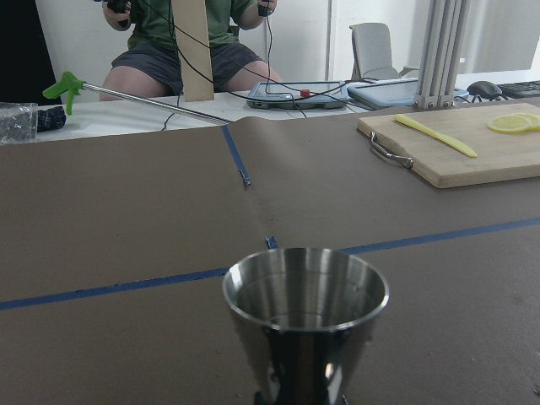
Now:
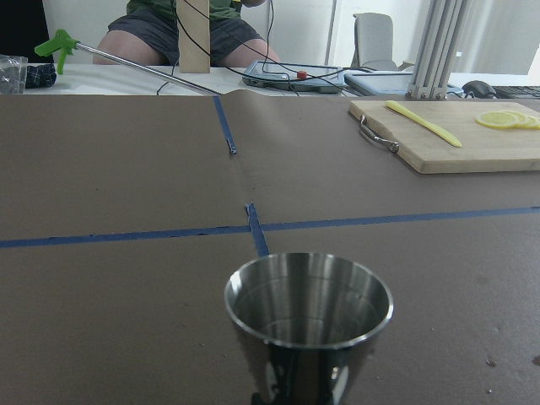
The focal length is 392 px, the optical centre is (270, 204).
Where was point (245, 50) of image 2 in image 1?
[246, 73]
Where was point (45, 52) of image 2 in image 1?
[53, 95]
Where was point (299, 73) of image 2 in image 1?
[302, 92]
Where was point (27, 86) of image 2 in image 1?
[39, 130]
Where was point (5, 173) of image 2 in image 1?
[26, 226]
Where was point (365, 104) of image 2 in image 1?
[374, 120]
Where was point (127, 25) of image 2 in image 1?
[130, 60]
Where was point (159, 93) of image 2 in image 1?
[167, 124]
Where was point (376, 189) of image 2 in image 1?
[395, 209]
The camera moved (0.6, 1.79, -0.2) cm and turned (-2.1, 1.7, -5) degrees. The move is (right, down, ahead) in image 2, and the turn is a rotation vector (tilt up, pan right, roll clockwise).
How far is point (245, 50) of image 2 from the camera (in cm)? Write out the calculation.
In image 1: (246, 73)
Lens distortion: small
With the camera's turn undone = (246, 73) rotated by (2.1, -1.7, 5) degrees = (246, 54)
Parallax in y = 54 − 50 = 4 px, too small to triangulate
Depth by eye ≈ 142.2 cm
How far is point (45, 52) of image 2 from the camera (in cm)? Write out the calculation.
In image 1: (53, 95)
Lens distortion: small
With the camera's turn undone = (53, 95) rotated by (2.1, -1.7, 5) degrees = (46, 58)
Parallax in y = 58 − 52 = 6 px, too small to triangulate
Depth by eye ≈ 111.3 cm
